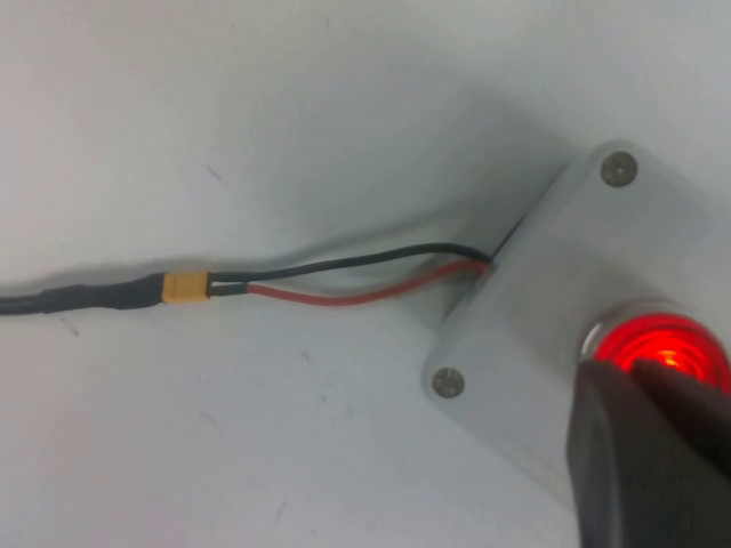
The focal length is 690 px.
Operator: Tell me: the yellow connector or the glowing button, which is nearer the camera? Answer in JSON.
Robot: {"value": "glowing button"}
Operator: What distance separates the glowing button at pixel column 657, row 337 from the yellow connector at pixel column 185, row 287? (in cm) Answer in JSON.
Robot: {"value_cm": 15.0}
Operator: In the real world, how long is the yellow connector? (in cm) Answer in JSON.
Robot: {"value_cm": 1.5}
